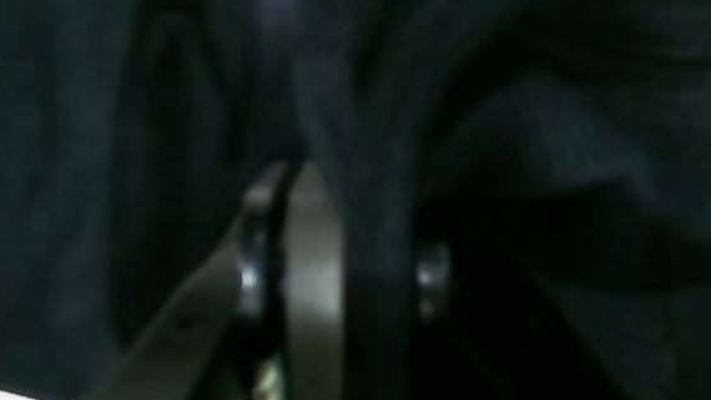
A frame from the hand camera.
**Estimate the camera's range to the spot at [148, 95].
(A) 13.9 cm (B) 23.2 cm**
B

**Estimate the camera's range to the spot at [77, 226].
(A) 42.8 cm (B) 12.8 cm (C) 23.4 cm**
C

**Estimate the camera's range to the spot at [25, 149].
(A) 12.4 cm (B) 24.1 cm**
B

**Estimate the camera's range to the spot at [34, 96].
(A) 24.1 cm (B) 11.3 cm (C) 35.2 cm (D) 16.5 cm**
A

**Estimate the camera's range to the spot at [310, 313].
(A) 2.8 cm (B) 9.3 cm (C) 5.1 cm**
B

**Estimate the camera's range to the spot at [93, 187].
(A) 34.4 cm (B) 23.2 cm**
B

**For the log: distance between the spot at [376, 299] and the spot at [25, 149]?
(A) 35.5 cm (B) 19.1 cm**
B

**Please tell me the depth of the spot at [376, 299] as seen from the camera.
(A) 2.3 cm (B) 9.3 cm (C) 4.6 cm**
B

